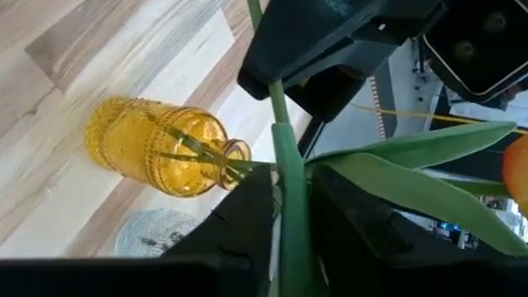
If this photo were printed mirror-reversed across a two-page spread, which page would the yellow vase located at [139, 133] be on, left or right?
Right.

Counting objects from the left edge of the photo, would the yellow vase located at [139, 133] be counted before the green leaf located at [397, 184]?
Yes.

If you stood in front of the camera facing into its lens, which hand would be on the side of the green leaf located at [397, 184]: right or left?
Left.

